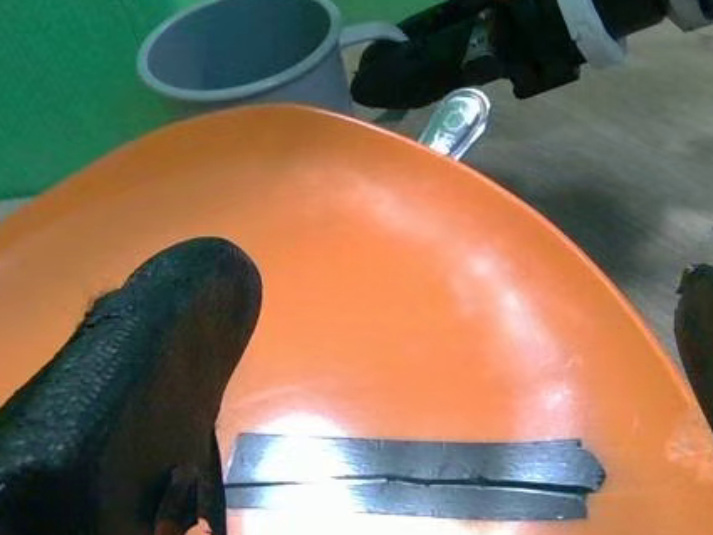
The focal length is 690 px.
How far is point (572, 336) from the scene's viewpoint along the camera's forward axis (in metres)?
0.16

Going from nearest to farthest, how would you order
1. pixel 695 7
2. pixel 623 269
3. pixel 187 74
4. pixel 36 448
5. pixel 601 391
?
pixel 36 448 < pixel 601 391 < pixel 695 7 < pixel 623 269 < pixel 187 74

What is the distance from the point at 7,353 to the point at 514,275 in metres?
0.16

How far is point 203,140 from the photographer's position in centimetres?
23.2

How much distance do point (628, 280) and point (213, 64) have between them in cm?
20.2

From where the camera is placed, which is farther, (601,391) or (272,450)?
(272,450)

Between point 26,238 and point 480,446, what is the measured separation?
167mm

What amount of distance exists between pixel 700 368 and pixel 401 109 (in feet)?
0.70

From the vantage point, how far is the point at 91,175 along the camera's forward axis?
9.37 inches

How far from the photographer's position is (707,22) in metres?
0.22

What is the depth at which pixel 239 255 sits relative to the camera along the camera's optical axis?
0.10 metres

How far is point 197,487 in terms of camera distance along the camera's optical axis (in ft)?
0.27

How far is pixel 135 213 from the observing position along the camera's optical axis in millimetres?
237

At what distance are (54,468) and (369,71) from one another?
0.809 feet

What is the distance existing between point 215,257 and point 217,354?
0.042ft

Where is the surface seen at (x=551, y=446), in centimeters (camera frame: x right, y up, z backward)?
(4.5, -4.1, -15.7)

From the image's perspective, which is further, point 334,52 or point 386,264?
point 334,52

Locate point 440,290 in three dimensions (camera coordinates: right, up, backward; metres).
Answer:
(0.024, -0.006, -0.194)

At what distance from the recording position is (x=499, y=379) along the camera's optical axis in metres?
0.17

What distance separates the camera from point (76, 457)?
6.1 cm

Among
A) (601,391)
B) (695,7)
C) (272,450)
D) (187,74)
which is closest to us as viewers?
(601,391)

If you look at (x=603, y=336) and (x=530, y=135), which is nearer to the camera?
(x=603, y=336)

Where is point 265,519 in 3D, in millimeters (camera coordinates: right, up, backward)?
(-22, -61, -172)
